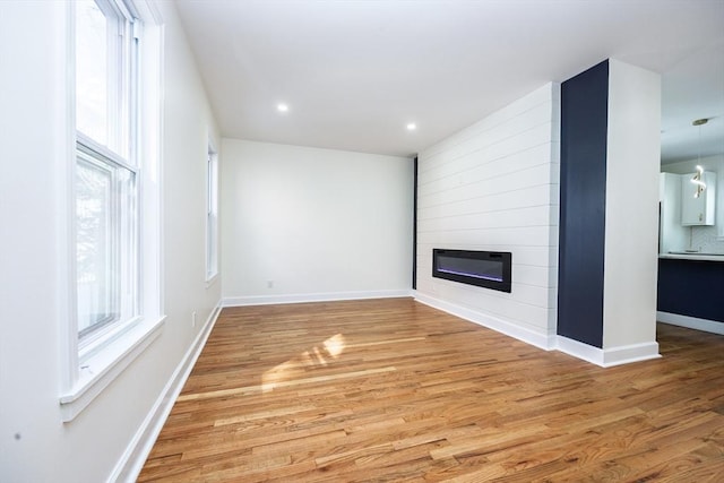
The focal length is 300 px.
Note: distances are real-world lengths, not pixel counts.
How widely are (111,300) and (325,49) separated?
2.35m

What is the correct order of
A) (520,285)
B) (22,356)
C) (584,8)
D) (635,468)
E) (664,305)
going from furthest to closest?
1. (664,305)
2. (520,285)
3. (584,8)
4. (635,468)
5. (22,356)

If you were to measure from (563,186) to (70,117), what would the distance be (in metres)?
3.61

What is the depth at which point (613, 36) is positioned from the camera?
2336 mm

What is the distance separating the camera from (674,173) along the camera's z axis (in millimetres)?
6121

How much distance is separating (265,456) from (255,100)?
11.3 ft

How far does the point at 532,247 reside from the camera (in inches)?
127

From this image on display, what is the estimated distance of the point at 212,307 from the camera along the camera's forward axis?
152 inches

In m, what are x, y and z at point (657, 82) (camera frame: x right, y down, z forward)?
(2.84, -1.53, 2.87)

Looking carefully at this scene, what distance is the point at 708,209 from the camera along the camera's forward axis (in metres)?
5.44

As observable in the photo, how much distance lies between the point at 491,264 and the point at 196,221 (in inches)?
130

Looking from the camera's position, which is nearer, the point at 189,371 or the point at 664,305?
the point at 189,371

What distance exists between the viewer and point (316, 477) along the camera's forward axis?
1.38 m

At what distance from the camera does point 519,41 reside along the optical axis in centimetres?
239

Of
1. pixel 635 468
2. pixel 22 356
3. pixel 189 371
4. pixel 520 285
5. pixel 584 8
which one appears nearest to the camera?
pixel 22 356

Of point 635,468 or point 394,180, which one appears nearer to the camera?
point 635,468

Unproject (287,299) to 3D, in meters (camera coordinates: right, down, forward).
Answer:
(-1.29, 1.01, 5.21)

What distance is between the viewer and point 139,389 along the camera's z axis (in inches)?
57.9

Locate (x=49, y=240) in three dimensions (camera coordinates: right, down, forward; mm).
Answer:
(-897, -3, 858)

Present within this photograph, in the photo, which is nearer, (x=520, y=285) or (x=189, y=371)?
(x=189, y=371)

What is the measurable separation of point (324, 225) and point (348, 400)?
145 inches

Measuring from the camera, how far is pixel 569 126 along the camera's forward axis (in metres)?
2.97

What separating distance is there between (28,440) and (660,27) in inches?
157
